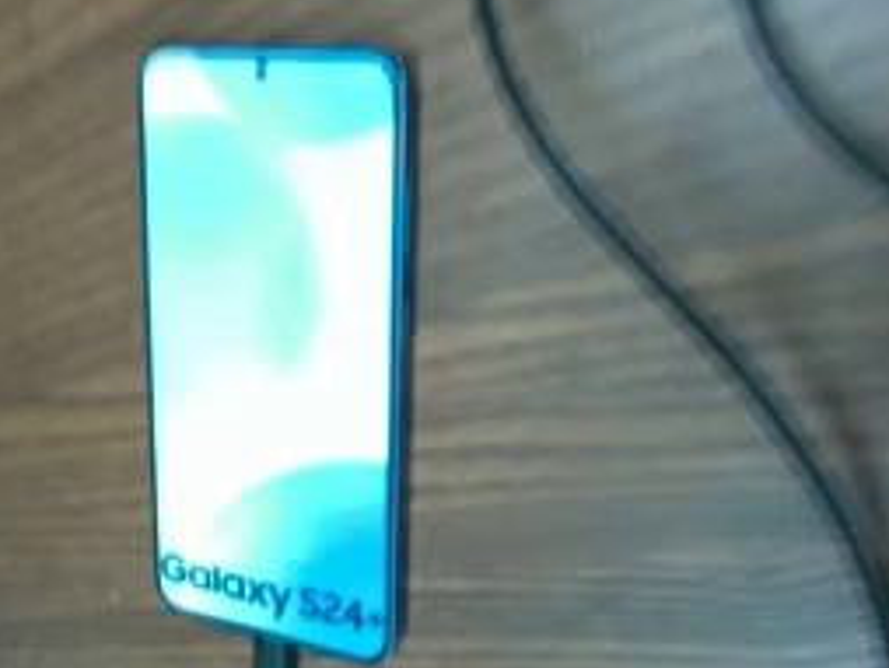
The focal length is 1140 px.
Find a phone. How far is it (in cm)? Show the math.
Location: (278, 180)
Edge pixels: (276, 47), (276, 638)
Size in pixels = 638 - 47 = 591 px
Physical size ≈ 15.8 cm
Depth = focal length * physical size / size in pixels = 1140 * 15.8 / 591 = 30.5 cm
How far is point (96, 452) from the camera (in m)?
0.340
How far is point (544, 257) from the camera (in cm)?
26.6
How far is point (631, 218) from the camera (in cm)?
25.5
